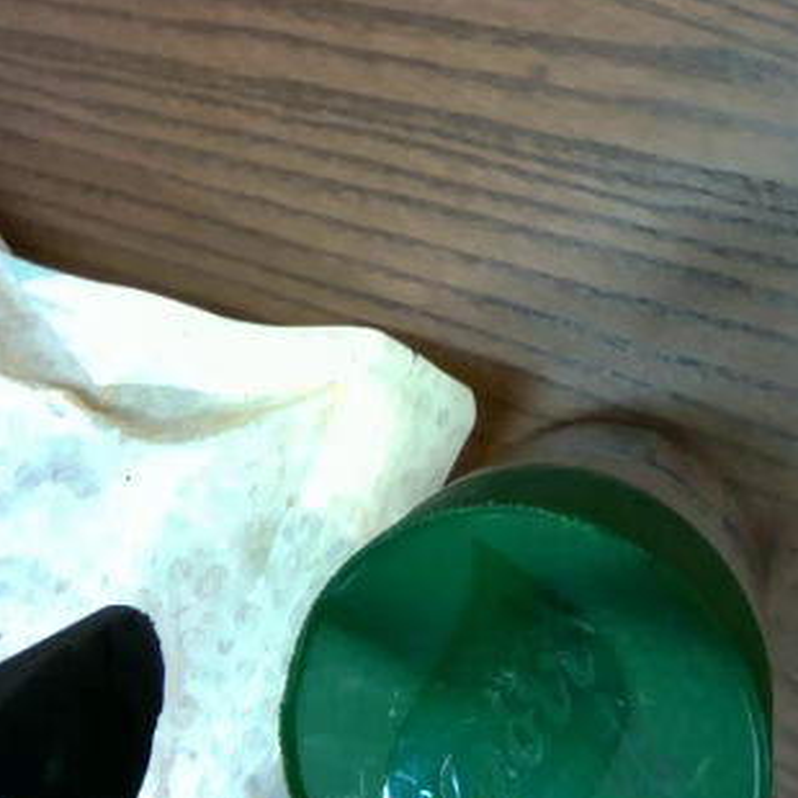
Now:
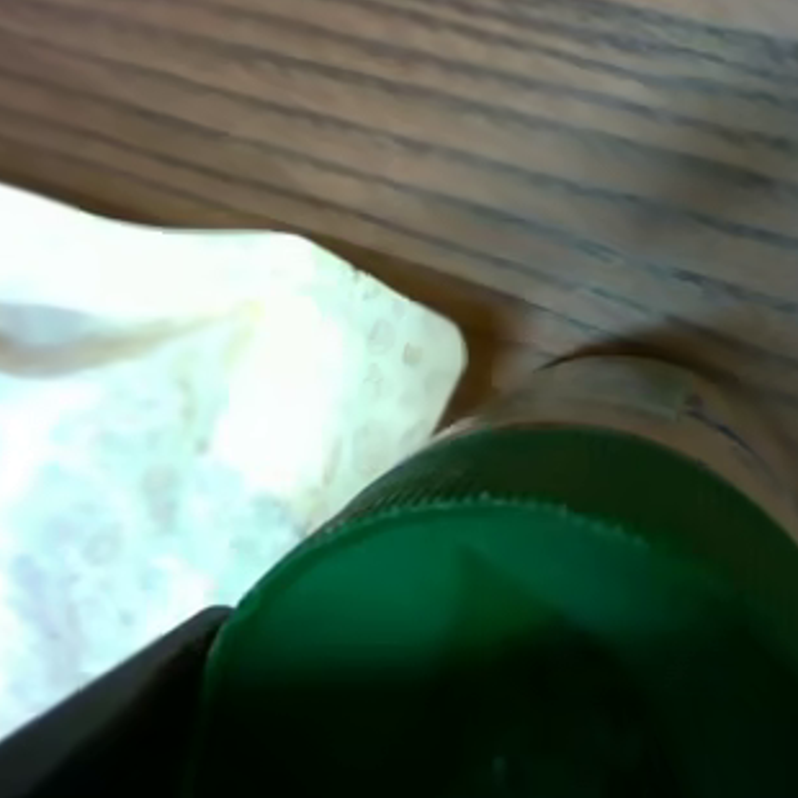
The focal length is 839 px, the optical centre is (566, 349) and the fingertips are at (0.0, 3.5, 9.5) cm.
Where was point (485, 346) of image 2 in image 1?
[497, 409]
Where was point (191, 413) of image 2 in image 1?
[284, 473]
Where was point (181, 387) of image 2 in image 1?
[279, 452]
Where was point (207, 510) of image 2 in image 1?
[292, 555]
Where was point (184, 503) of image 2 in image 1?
[274, 548]
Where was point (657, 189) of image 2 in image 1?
[662, 292]
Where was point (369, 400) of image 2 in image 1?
[410, 455]
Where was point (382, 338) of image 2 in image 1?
[423, 406]
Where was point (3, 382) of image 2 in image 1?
[138, 447]
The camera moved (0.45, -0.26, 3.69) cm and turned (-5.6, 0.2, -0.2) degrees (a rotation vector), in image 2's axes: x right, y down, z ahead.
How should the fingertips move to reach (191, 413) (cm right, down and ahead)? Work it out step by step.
Match in image 1: (284, 473)
Lens distortion: small
With the camera's turn undone = (284, 473) rotated by (5.6, -0.2, 0.2) degrees = (283, 389)
Parallax in x = 283 - 191 = 92 px
Pixels from centre = 283 - 566 = -283 px
Depth = (focal length × move right - pixels from centre × move ahead) / parallax = (839 × 0.45 - (-283) × 3.69) / 92 = (377.55 - (-1044.27)) / 92 = 1421.82 / 92 = 15.5 cm
Right of the camera = (x - centre x) × depth / focal length = (191 - 566) × 15.5 / 839 = -6.9 cm
Down from the camera = (y - centre y) × depth / focal length = (413 - 349) × 15.5 / 839 = 1.2 cm
From the fingertips = (right, down, depth) - fingertips = (-6.9, 1.2, 15.5) - (0.0, 3.5, 9.5) = (-6.9, -2.3, 6.0) cm
Would the fingertips close on that exact spot? no
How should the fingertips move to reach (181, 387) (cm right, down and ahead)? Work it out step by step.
Match in image 1: (279, 452)
Lens distortion: small
With the camera's turn undone = (279, 452) rotated by (5.6, -0.2, 0.2) degrees = (278, 369)
Parallax in x = 278 - 181 = 97 px
Pixels from centre = 278 - 566 = -288 px
Depth = (focal length × move right - pixels from centre × move ahead) / parallax = (839 × 0.45 - (-288) × 3.69) / 97 = (377.55 - (-1062.72)) / 97 = 1440.27 / 97 = 14.8 cm
Right of the camera = (x - centre x) × depth / focal length = (181 - 566) × 14.8 / 839 = -6.8 cm
Down from the camera = (y - centre y) × depth / focal length = (387 - 349) × 14.8 / 839 = 0.7 cm
From the fingertips = (right, down, depth) - fingertips = (-6.8, 0.7, 14.8) - (0.0, 3.5, 9.5) = (-6.8, -2.8, 5.3) cm
Would the fingertips close on that exact spot? no
